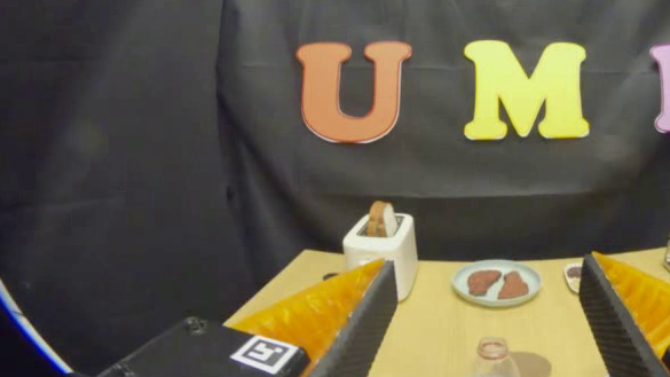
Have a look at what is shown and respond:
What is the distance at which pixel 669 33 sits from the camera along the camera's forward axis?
0.660 metres

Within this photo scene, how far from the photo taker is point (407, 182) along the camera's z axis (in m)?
0.984

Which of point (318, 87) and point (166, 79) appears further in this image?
point (318, 87)

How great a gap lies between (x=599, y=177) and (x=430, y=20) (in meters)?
0.687

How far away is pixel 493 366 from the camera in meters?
0.338

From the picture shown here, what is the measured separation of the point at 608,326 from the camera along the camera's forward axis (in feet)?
0.302

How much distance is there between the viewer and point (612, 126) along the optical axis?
0.785 m

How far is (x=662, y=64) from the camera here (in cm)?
68.9

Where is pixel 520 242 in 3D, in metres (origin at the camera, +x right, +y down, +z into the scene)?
(0.489, 0.185, 0.931)

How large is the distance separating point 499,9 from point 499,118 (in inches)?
13.77

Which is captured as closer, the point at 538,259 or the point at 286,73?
the point at 538,259

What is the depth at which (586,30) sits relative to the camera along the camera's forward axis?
756 millimetres

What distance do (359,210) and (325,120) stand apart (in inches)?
11.50

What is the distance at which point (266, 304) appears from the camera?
808mm

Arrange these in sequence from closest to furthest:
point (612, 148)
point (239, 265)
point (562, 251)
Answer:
point (612, 148), point (562, 251), point (239, 265)

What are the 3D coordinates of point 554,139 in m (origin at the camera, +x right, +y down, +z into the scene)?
(0.566, -0.138, 0.845)

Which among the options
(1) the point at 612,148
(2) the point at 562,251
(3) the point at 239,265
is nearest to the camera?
(1) the point at 612,148

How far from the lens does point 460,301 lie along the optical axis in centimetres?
74.2

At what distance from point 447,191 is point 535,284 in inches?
14.34

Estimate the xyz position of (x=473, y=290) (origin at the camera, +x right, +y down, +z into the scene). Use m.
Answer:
(0.278, 0.263, 0.754)

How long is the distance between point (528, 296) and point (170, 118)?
0.981 m

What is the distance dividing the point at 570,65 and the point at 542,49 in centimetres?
9.5
